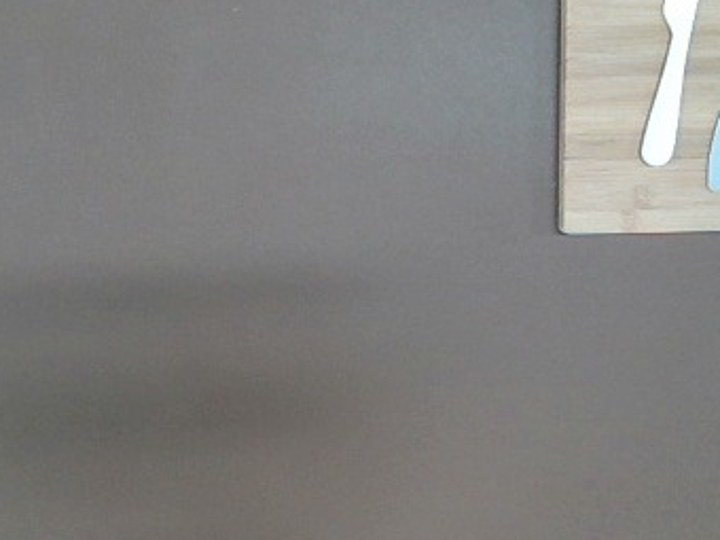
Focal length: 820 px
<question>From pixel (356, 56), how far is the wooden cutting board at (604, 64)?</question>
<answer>It comes to 180 millimetres.</answer>
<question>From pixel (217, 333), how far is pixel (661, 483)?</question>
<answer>It comes to 374 millimetres.</answer>
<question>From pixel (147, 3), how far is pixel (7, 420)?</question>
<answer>It comes to 348 millimetres.</answer>
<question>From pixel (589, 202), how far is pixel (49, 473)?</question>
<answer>It comes to 478 millimetres.</answer>
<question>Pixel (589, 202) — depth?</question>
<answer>613 millimetres from the camera.</answer>
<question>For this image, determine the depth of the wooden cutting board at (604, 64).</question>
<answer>Looks like 601 millimetres.</answer>
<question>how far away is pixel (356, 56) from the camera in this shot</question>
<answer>Its depth is about 613 millimetres.</answer>
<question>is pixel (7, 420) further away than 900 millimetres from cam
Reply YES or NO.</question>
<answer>NO.</answer>
